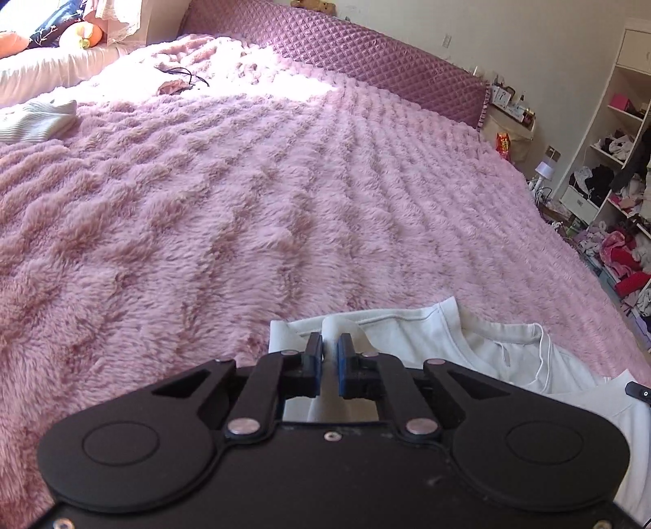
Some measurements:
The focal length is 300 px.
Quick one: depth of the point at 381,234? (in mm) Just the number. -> 399
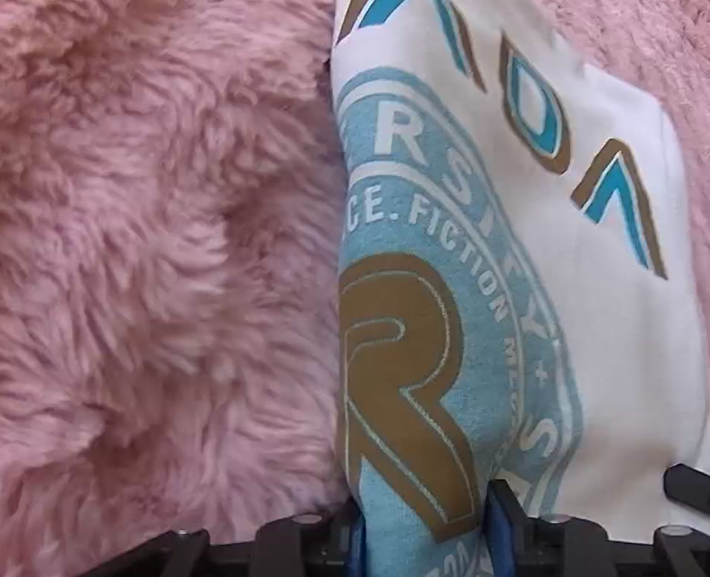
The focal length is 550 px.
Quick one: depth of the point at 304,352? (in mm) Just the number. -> 151
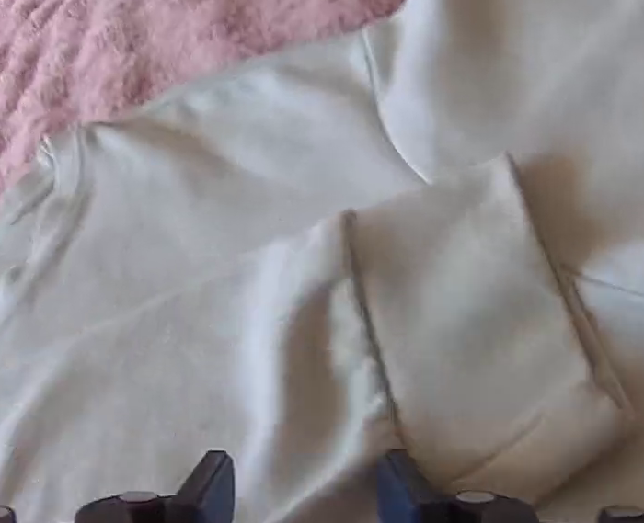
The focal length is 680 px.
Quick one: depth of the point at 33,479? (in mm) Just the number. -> 205
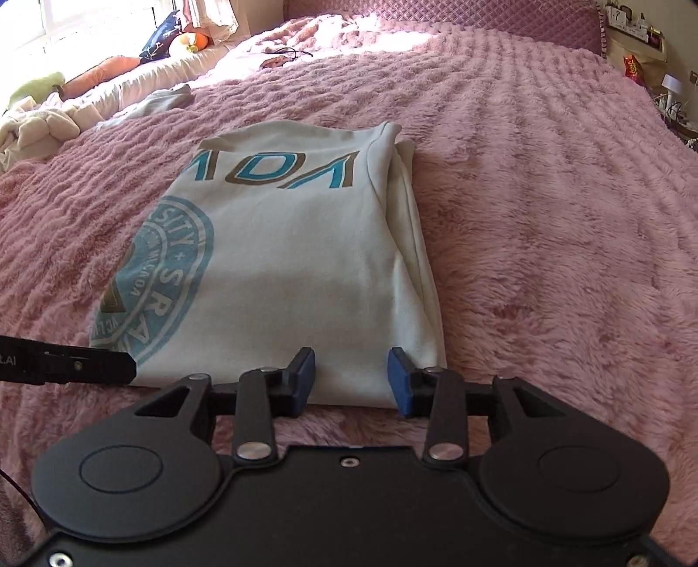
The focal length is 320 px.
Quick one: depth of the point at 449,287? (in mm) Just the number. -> 199
